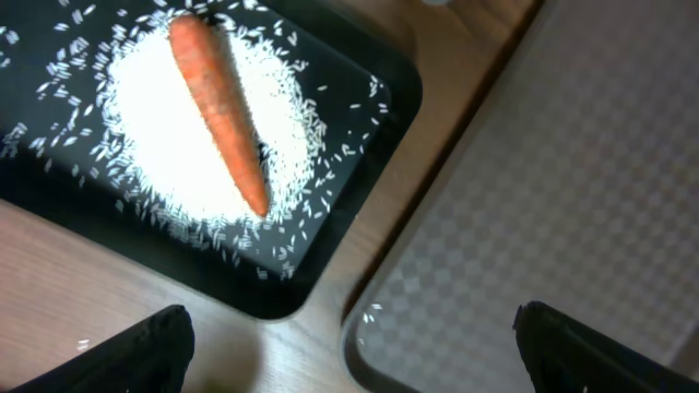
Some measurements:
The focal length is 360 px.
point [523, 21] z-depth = 10.1 inches
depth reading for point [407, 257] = 10.7 inches
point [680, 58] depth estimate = 10.8 inches
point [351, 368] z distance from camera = 10.9 inches
